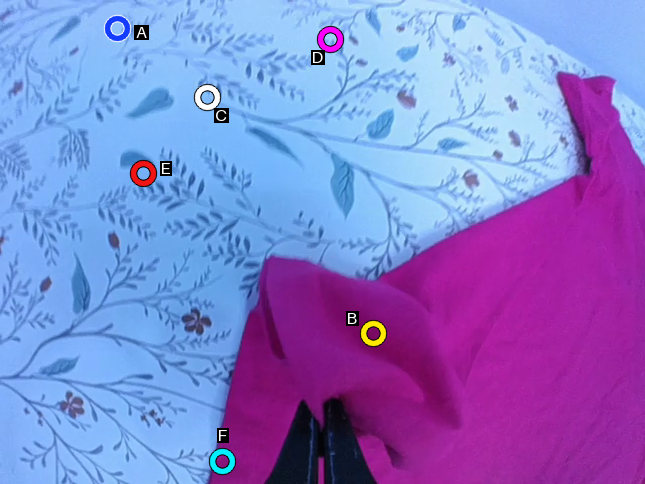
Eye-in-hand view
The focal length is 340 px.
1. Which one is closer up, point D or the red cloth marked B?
red cloth marked B
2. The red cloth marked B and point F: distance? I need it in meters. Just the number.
0.107
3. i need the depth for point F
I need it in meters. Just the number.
0.151
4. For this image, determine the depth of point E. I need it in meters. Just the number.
0.175
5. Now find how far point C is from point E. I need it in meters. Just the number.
0.062
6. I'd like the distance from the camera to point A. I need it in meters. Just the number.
0.190
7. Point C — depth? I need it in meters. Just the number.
0.194
